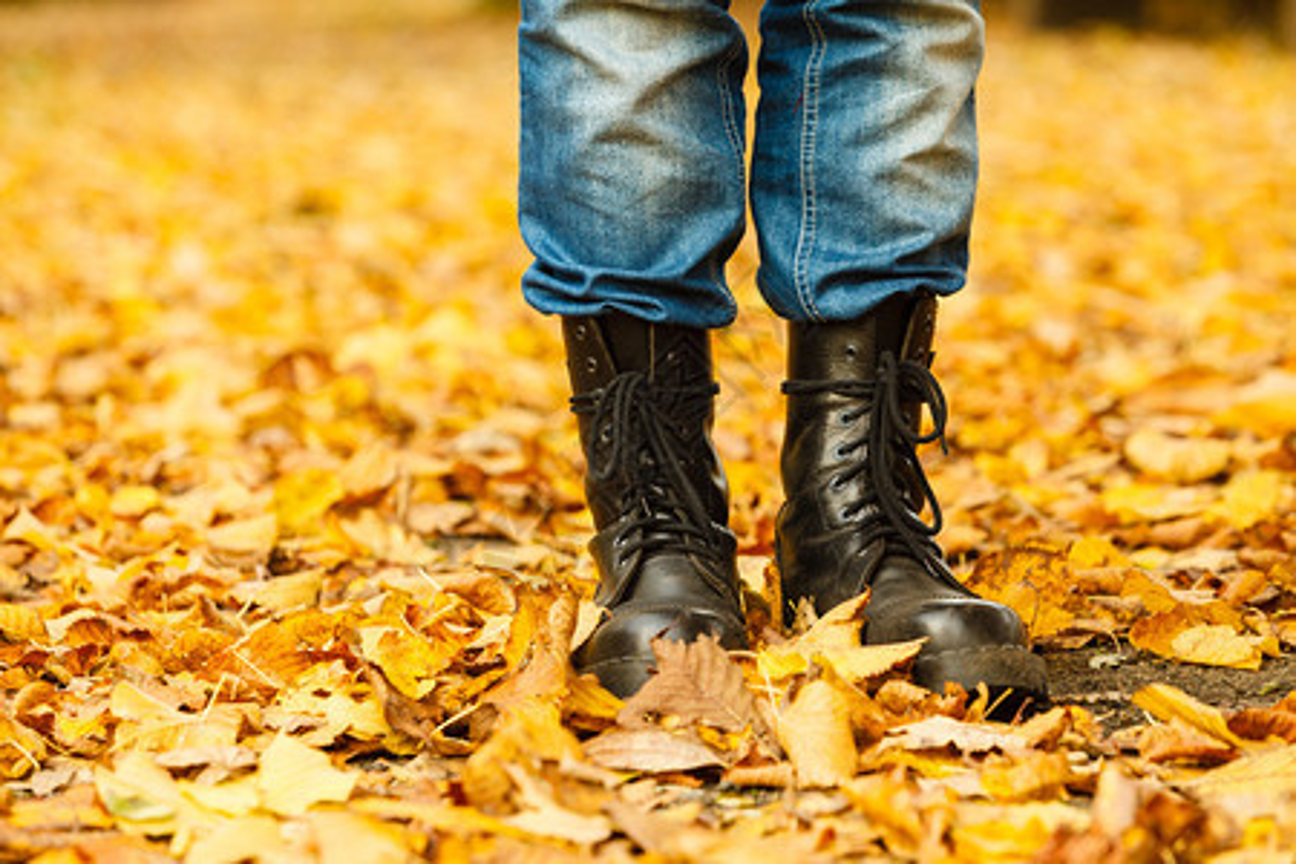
In this picture, how far from the camera is the fallen leaf at (652, 750)? Measure in feet. No need to be exact. Write numbers in words. four feet
Does the black leather boot at (882, 502) stretch wider than 0.5 feet? Yes or no? no
